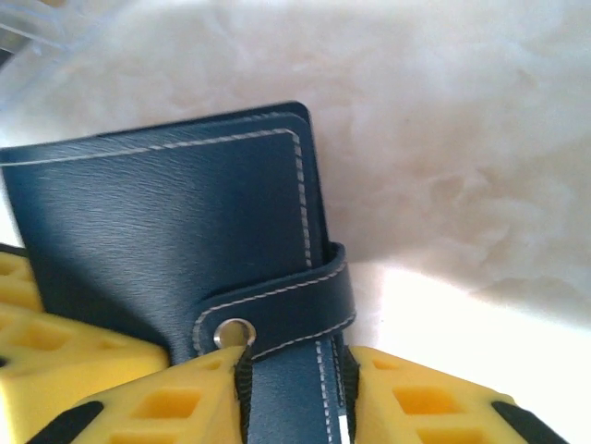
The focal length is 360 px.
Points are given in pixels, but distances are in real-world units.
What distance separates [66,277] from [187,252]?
0.033m

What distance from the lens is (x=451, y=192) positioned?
0.107 metres

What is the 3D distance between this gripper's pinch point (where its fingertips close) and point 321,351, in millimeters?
22

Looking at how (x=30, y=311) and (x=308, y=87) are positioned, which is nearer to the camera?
(x=30, y=311)

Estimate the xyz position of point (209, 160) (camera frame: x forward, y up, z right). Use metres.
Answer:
(0.109, 0.020, -0.026)

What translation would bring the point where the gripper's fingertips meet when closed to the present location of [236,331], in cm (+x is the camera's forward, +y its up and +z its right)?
(1.6, 0.3, -1.8)

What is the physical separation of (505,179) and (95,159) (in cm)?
11.9

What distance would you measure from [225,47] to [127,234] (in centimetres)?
7.4

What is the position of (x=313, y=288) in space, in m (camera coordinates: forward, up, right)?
(0.109, -0.019, 0.005)

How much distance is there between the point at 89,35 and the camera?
0.159m

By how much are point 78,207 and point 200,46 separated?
0.073 meters

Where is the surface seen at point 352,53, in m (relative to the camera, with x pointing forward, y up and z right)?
(0.111, 0.053, 0.017)

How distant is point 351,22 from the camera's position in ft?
0.359

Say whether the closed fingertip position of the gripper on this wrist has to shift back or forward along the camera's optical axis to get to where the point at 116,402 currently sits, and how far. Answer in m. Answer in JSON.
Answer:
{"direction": "back", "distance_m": 0.030}

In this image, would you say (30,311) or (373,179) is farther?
(373,179)

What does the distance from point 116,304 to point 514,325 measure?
114 millimetres

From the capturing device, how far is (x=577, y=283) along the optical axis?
0.320 ft

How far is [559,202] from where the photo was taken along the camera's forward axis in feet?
0.314

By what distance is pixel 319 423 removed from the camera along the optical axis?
0.121 metres

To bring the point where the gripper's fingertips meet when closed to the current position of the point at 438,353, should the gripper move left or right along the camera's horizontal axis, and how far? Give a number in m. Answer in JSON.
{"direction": "right", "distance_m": 0.046}

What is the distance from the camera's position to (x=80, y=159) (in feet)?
0.356

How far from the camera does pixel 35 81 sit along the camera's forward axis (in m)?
0.183

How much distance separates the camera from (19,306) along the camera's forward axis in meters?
0.094

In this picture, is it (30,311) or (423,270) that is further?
(423,270)
